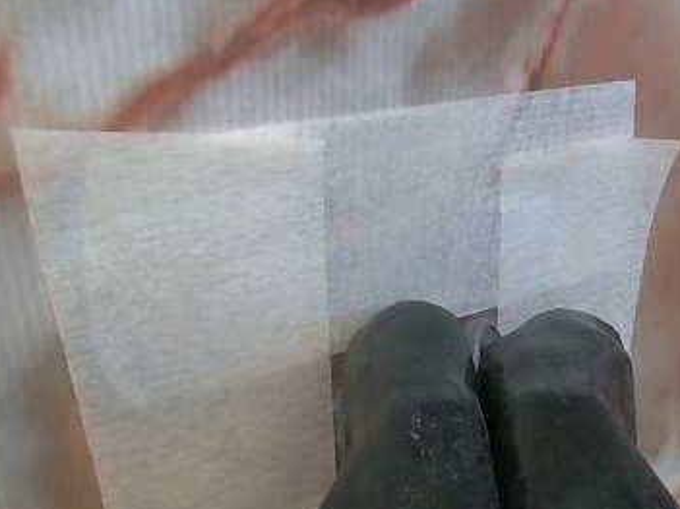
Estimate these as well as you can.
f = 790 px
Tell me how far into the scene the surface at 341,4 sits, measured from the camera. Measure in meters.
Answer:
Its depth is about 0.097 metres.
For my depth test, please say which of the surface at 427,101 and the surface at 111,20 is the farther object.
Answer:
I'd go with the surface at 427,101.
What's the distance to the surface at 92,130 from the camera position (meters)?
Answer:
Its depth is about 0.086 metres.
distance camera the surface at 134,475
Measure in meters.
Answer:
It's roughly 0.098 metres from the lens.
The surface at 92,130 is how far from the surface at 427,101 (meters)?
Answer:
Around 0.044 metres, point to point.
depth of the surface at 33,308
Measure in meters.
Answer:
Close to 0.087 metres.
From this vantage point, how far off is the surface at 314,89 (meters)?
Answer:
Somewhere near 0.098 metres.
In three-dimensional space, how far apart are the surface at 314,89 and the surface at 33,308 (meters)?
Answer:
Somewhere around 0.041 metres.
